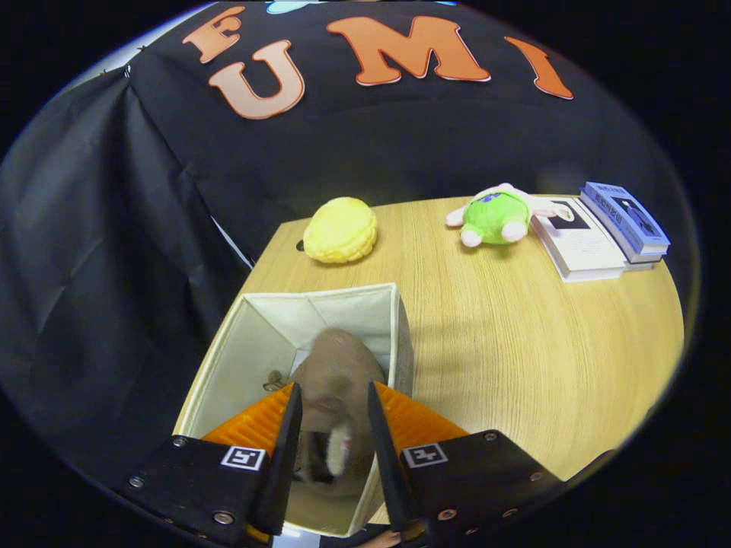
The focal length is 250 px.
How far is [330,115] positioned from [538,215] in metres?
0.577

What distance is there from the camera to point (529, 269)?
395 mm

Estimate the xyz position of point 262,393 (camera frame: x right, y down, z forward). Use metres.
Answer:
(-0.131, 0.180, 0.271)

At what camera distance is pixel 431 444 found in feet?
0.223

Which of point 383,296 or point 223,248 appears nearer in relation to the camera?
point 383,296

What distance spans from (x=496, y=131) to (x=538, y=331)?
57.7 cm

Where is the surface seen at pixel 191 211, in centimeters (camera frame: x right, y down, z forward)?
(-60.0, -26.5, 69.7)

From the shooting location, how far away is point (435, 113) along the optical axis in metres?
0.501

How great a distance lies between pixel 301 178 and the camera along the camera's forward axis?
72.2 cm

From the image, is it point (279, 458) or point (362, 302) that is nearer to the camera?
point (279, 458)

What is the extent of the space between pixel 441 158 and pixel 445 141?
6.0 centimetres

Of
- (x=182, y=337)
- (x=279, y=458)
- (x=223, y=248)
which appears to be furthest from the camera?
(x=223, y=248)

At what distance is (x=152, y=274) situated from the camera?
1.965ft

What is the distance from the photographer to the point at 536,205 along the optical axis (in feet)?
1.220

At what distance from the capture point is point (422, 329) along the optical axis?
37.7cm

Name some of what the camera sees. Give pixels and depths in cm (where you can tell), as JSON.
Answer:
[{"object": "blue book", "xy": [624, 216]}, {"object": "brown shoe", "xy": [336, 373]}, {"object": "storage box", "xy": [235, 358], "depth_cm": 24.2}, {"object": "green plush toy", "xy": [495, 216], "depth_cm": 38.3}, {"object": "yellow plush bun-shaped toy", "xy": [341, 230], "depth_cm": 46.7}, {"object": "white book", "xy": [582, 243]}]

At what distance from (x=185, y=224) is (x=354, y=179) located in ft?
1.935

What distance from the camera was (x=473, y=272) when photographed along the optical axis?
16.92 inches
